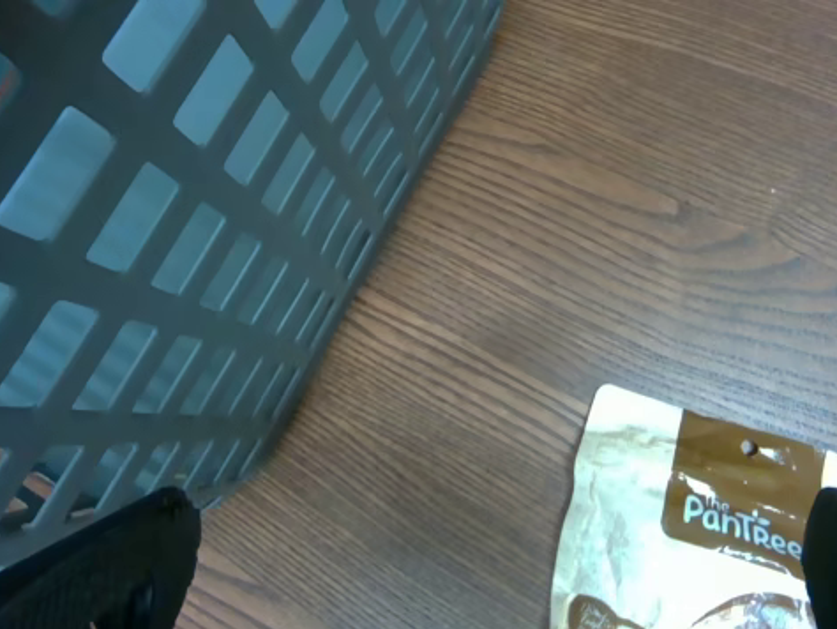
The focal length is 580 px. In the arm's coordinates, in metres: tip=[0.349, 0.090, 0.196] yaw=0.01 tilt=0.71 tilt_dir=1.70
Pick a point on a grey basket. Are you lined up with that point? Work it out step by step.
Grey basket: pixel (180, 143)
Going straight down, the gripper lands at: (528, 485)
Gap right in the image ≈ -0.078 m
Gap up in the image ≈ 0.084 m
Image right, in the arm's axes = (cos(yaw), sin(yaw)) = (cos(0.01), sin(0.01)) = (1.000, 0.010)
Image up, in the arm's axes = (-sin(yaw), cos(yaw)) = (-0.010, 1.000)
Move = gap right · image right + gap up · image up = -0.078 · (1.000, 0.010) + 0.084 · (-0.010, 1.000) = (-0.079, 0.083) m
Goal = tip + move = (0.349, 0.090) + (-0.079, 0.083) = (0.270, 0.173) m
Length of the move = √((-0.079)² + 0.083²) = 0.115 m
Lined up (within 0.02 m)? 0.115 ≥ 0.02, so no
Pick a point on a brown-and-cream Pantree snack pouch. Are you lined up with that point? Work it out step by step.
Brown-and-cream Pantree snack pouch: pixel (698, 486)
Going straight down, the gripper lands at: (528, 485)
Gap right in the image ≈ 0.079 m
Gap up in the image ≈ 0.001 m
Image right, in the arm's axes = (cos(yaw), sin(yaw)) = (cos(0.01), sin(0.01)) = (1.000, 0.010)
Image up, in the arm's axes = (-sin(yaw), cos(yaw)) = (-0.010, 1.000)
Move = gap right · image right + gap up · image up = 0.079 · (1.000, 0.010) + 0.001 · (-0.010, 1.000) = (0.079, 0.002) m
Goal = tip + move = (0.349, 0.090) + (0.079, 0.002) = (0.428, 0.092) m
Length of the move = √(0.079² + 0.002²) = 0.079 m
Lined up (within 0.02 m)? 0.079 ≥ 0.02, so no
